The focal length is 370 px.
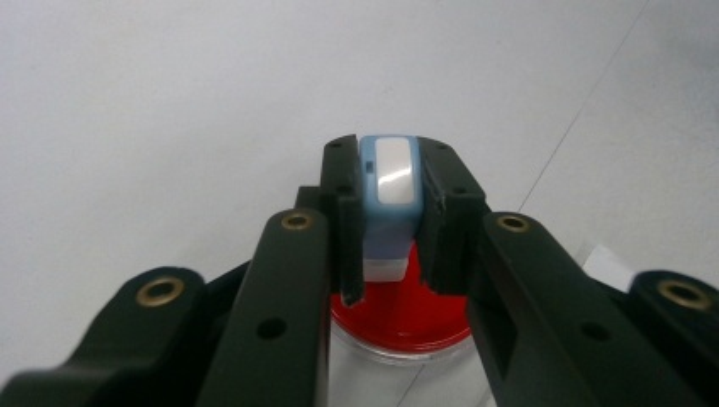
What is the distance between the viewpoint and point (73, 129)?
16.2cm

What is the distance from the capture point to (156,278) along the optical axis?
0.06m

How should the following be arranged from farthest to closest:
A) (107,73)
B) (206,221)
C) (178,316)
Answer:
1. (107,73)
2. (206,221)
3. (178,316)

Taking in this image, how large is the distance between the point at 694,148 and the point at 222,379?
24.3 cm

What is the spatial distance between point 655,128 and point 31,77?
0.31 meters

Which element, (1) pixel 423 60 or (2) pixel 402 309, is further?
(1) pixel 423 60

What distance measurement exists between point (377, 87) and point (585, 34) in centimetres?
14.4

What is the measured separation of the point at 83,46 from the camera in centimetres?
18.5

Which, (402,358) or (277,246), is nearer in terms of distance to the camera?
(277,246)

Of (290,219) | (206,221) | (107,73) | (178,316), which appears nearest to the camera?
(178,316)

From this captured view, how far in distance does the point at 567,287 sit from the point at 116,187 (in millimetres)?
163

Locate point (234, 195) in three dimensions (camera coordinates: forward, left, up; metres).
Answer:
(0.154, 0.052, 0.003)

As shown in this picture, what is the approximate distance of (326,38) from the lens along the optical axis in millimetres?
204

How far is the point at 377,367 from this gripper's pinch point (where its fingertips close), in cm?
6.4

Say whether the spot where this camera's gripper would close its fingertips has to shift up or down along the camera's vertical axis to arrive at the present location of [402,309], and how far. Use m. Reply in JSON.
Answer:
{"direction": "down", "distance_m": 0.040}

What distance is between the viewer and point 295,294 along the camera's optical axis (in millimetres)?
59

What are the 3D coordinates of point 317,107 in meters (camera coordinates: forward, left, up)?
(0.180, 0.020, 0.047)

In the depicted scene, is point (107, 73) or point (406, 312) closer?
point (406, 312)

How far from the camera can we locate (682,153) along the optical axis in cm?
18.6

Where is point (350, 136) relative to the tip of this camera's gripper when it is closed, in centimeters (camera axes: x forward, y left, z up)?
(0.7, 0.8, 1.6)

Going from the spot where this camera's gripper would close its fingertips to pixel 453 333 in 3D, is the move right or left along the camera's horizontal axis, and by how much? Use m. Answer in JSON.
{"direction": "right", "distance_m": 0.026}

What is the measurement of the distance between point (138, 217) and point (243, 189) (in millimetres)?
42

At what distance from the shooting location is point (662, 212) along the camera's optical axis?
168 millimetres

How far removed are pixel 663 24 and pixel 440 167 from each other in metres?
0.25

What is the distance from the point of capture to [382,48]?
204mm

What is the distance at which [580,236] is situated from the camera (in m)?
0.16

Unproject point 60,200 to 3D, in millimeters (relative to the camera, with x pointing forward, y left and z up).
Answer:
(146, 120, 1)
